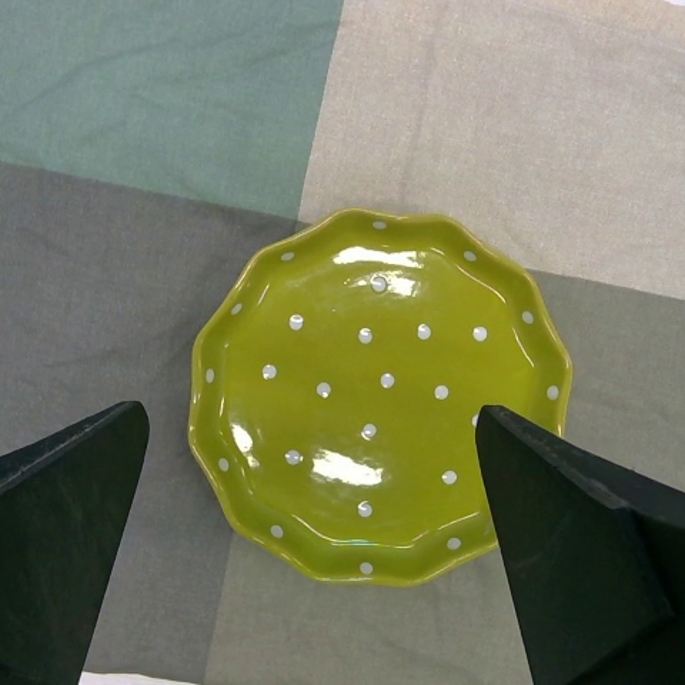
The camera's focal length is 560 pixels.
Operator: Should a centred tool travel away from or towards the right side of the frame to grab the cloth seen at (x=92, y=160)?
A. towards
B. away from
Robot: B
Operator: Would the centre of the photo get closer to the cloth seen at (x=92, y=160) if the cloth seen at (x=92, y=160) were nudged slightly rightward?
A. no
B. yes
Robot: B
